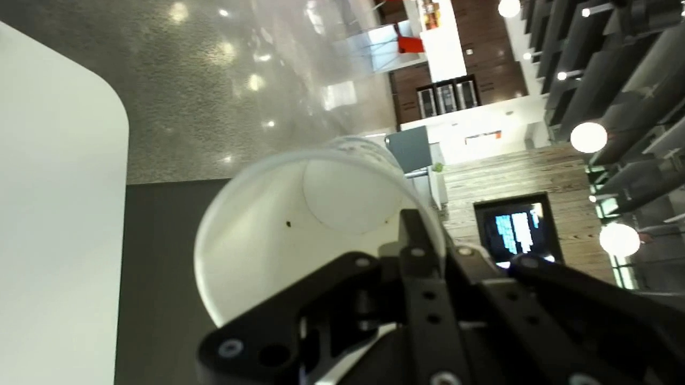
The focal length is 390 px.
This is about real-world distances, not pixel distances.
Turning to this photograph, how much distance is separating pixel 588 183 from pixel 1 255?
5.04 meters

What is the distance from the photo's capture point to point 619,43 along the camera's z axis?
127.34 inches

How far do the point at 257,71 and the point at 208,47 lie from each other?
45.8cm

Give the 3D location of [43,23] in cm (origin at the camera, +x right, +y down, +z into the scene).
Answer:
(-86.1, -48.6, 112.1)

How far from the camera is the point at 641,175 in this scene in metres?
3.81

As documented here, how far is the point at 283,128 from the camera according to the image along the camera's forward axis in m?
2.52

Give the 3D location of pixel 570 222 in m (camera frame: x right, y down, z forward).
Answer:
(2.504, 0.316, 4.371)

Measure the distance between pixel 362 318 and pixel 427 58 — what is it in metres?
6.13

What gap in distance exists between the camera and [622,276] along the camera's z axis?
4360mm

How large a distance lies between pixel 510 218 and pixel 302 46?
3066 mm

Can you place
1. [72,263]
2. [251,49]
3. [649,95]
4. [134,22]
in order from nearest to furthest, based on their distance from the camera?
1. [72,263]
2. [134,22]
3. [251,49]
4. [649,95]

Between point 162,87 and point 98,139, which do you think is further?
point 162,87

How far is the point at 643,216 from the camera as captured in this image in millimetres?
3872

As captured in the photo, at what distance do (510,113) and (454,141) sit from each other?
89.9 centimetres

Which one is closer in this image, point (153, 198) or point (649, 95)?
point (153, 198)

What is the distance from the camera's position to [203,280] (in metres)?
0.16

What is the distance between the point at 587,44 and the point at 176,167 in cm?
410.2

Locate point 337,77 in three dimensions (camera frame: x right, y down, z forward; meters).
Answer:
(-0.076, -1.153, 3.893)

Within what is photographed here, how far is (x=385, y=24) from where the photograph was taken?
19.447 feet

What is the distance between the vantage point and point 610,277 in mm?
4205

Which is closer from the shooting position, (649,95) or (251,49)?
(251,49)

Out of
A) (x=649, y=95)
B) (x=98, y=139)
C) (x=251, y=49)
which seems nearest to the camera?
(x=98, y=139)

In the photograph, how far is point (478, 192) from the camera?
15.407 feet
